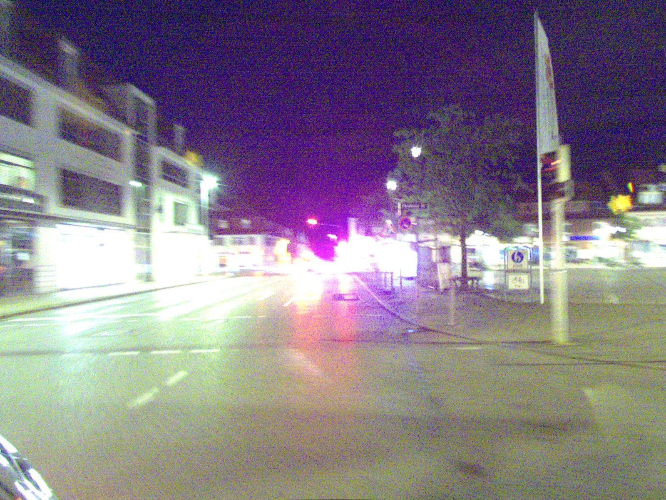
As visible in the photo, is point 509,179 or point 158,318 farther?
point 509,179

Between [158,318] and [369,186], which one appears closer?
[158,318]

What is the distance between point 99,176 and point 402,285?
63.6 feet

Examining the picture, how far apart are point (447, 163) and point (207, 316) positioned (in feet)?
29.3

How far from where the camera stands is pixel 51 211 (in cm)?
2140

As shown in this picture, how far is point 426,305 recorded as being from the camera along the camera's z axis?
12101 millimetres

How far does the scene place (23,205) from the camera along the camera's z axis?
1769 centimetres

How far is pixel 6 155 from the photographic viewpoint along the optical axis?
21.7 meters

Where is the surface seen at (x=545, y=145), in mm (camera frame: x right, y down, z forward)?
(6075, -2901, 11792)

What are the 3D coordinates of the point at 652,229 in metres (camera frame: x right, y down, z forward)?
(38.50, -2.40, 49.45)

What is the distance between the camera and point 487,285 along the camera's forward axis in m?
17.7

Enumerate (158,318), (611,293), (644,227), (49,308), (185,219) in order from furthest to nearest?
(644,227) → (185,219) → (49,308) → (611,293) → (158,318)

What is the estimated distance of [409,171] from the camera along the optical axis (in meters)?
15.8

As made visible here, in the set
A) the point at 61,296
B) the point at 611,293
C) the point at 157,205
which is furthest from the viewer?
the point at 157,205

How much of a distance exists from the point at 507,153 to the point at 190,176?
31.4m

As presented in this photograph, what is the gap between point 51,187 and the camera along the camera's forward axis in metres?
21.4

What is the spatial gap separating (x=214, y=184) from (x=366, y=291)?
107 ft

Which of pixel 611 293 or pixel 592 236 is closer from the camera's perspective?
pixel 611 293

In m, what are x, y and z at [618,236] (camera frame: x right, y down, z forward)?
(29.07, -1.38, 41.78)

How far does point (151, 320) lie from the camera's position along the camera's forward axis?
1100 centimetres

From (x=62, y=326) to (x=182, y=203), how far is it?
28.9 metres

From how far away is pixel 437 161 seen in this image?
46.2 feet

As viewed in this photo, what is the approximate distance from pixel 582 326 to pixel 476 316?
7.82ft
